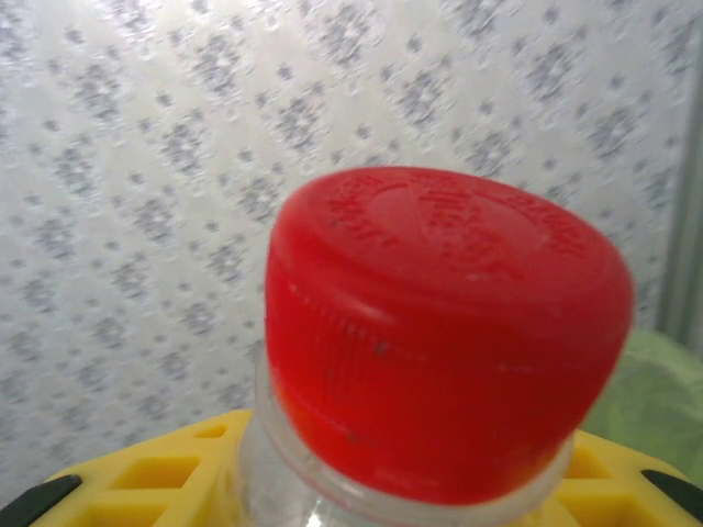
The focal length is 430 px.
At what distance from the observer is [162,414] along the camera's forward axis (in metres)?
0.587

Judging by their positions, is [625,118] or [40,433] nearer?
[625,118]

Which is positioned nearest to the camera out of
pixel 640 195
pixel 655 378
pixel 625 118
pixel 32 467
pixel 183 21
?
pixel 655 378

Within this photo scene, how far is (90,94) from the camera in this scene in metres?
0.392

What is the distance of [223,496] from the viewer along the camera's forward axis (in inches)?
2.56

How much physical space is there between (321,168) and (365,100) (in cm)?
7.7

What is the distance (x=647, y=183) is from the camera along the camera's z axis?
0.427 meters

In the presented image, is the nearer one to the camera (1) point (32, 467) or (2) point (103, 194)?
(2) point (103, 194)

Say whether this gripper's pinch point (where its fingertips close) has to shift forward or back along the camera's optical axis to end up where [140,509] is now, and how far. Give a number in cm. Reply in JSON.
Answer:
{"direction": "back", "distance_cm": 3.5}

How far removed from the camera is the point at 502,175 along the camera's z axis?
0.424 metres

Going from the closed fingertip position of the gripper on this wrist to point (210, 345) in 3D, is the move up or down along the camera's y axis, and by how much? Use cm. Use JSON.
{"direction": "down", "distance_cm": 6.5}

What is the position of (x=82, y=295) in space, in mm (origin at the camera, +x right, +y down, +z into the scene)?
(-315, 37, 496)

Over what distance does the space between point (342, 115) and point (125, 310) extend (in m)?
0.340

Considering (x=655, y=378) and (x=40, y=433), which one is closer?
(x=655, y=378)

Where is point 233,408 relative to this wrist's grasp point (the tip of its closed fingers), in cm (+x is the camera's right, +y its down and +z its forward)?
(-16.3, 16.1, 48.7)

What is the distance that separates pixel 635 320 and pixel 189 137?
53.6 centimetres

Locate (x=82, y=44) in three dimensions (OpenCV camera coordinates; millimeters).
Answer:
(-237, -193, 373)

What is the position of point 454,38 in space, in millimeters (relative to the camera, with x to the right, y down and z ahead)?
(87, -194, 368)

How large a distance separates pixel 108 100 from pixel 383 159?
0.264m

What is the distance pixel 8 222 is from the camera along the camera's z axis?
1.486 ft

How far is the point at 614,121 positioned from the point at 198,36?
386 millimetres

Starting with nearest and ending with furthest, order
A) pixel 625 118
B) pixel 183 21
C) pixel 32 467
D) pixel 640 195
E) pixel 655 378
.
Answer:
pixel 655 378
pixel 183 21
pixel 625 118
pixel 640 195
pixel 32 467

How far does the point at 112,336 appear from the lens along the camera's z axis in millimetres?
524

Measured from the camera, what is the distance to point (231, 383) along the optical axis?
558 mm

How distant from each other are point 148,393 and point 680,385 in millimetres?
582

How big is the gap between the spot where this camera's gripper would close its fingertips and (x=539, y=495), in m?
0.044

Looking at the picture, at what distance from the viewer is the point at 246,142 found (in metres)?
0.411
